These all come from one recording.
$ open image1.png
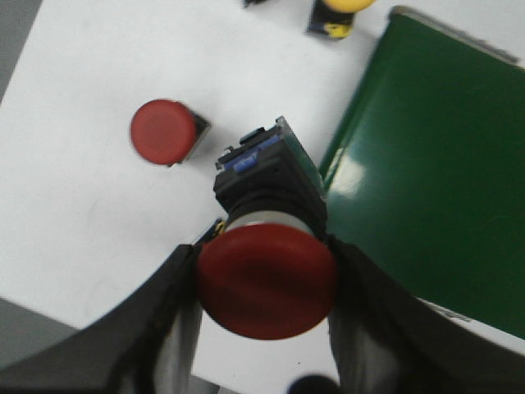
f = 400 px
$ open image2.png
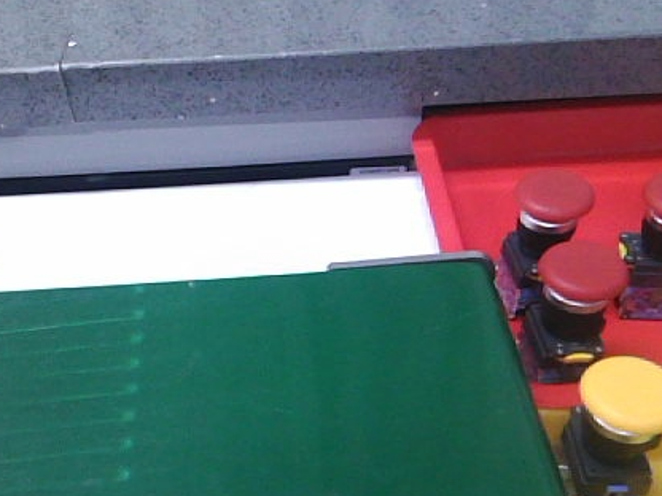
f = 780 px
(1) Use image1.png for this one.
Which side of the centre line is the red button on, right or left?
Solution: Left
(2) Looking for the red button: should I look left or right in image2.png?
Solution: Right
